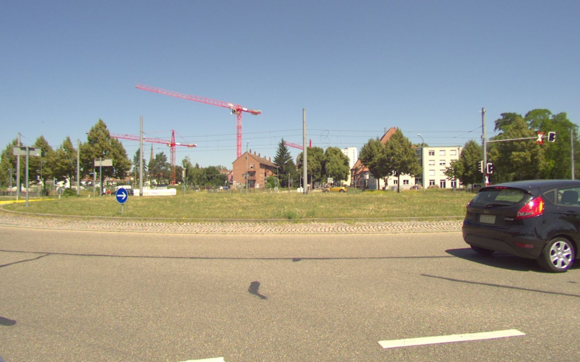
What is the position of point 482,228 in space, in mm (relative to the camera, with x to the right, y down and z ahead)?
(3168, 763, 6147)

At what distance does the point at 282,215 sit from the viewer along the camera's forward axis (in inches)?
475

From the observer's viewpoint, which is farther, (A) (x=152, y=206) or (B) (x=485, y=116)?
(B) (x=485, y=116)

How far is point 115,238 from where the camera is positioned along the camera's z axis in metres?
9.19

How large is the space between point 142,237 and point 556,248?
8.84 metres

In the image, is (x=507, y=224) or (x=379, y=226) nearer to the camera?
(x=507, y=224)

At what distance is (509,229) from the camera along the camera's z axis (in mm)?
5545

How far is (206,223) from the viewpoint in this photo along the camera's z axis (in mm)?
11745

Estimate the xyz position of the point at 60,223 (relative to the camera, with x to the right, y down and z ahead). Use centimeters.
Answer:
(-799, 145, 1214)

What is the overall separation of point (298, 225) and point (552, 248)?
666 cm

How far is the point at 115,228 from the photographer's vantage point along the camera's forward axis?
10.8m

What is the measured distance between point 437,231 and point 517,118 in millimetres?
56112

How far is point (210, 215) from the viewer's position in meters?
12.6

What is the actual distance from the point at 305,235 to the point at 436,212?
637cm

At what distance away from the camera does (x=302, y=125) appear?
36.1m

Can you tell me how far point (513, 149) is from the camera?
189 feet

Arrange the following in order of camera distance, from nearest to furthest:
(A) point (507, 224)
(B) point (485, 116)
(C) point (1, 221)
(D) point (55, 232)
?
(A) point (507, 224), (D) point (55, 232), (C) point (1, 221), (B) point (485, 116)

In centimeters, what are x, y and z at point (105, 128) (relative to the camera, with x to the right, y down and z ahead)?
(-3735, -1044, 7101)

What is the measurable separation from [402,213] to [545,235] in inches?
292

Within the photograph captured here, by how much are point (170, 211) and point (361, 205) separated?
8.70m

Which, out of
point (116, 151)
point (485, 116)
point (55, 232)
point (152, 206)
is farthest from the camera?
point (116, 151)

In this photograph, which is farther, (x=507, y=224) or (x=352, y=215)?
(x=352, y=215)

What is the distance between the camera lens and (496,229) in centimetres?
598
